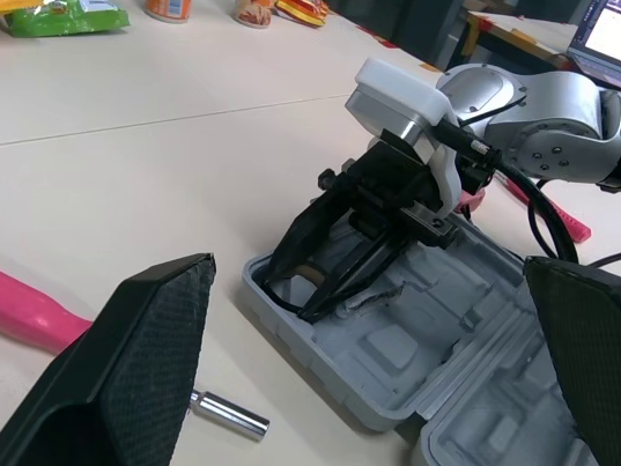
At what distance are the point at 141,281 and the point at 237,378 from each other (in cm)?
15.7

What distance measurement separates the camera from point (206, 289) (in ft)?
0.316

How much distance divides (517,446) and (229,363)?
0.485ft

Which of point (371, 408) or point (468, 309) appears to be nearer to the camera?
point (371, 408)

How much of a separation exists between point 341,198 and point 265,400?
0.116 metres

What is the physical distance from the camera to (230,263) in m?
0.276

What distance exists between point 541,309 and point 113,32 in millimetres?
533

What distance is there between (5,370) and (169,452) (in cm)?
16.2

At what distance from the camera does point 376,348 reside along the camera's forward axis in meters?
0.242

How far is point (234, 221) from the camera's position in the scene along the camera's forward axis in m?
0.304

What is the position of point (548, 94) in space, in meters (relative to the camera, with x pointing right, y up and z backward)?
(0.141, 0.082, -0.262)

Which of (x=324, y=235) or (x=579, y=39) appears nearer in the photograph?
(x=324, y=235)

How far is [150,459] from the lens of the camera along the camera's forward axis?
7.1 cm

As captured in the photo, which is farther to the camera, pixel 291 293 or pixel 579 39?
pixel 579 39

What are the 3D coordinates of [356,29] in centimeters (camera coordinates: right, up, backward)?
(8.1, 35.4, -78.5)

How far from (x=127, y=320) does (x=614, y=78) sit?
1392 mm

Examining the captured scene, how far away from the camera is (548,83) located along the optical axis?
0.267 metres

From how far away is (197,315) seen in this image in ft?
0.298

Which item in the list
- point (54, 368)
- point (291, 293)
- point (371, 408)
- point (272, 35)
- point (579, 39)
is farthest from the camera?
point (579, 39)

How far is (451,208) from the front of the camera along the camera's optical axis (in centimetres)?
25.2

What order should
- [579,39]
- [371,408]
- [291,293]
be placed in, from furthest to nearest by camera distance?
[579,39], [291,293], [371,408]

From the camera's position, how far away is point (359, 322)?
0.254 m

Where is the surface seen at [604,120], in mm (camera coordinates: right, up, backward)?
(175, 67, -261)
